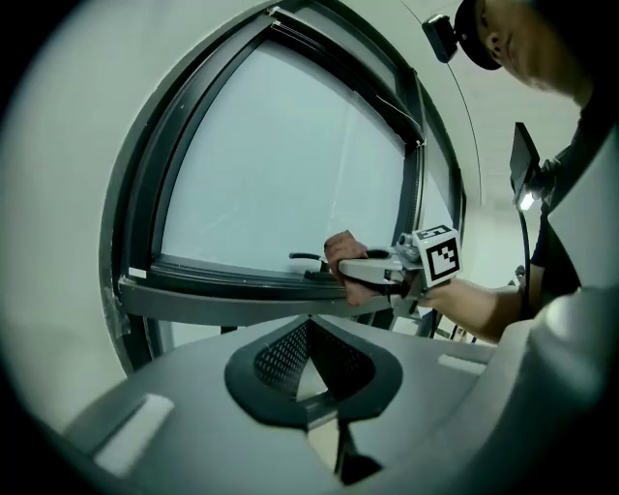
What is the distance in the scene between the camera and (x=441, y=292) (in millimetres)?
188

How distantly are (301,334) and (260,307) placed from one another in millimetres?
232

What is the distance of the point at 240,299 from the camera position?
261 mm

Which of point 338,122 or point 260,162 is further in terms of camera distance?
point 338,122

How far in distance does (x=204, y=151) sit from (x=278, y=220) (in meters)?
0.234

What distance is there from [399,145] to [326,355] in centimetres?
90.9

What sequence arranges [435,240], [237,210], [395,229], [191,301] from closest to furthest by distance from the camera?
1. [435,240]
2. [191,301]
3. [237,210]
4. [395,229]

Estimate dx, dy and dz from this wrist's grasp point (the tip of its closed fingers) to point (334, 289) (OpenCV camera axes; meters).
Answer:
(0.057, 0.066, 0.277)

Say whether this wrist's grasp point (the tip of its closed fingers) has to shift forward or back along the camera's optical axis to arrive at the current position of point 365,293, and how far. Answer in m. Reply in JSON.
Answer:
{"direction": "forward", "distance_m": 0.127}

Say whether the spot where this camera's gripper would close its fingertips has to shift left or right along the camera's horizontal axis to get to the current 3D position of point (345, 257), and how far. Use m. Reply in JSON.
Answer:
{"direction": "right", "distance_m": 0.051}

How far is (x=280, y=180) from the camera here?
0.341m

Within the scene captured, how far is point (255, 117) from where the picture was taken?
0.277 meters

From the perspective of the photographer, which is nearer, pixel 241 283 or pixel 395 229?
pixel 241 283

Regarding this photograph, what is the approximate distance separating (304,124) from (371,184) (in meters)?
0.326

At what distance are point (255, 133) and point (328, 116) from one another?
10.01 inches

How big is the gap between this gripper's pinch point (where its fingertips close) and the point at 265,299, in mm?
215

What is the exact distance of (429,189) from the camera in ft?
2.905

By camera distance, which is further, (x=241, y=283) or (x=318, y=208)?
(x=318, y=208)

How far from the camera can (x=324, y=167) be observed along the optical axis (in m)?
0.399

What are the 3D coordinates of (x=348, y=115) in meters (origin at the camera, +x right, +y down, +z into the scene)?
(0.138, -0.473, 0.414)

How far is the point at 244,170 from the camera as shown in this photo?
0.293 metres

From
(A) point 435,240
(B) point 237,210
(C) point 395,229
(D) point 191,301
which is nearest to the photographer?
(A) point 435,240

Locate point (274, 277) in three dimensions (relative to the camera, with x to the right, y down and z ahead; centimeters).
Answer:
(-8.1, 7.1, 31.6)

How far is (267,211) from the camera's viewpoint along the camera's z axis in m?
0.337

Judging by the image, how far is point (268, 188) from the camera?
32.9cm

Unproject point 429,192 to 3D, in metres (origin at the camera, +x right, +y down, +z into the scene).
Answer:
(0.906, -0.405, 0.890)
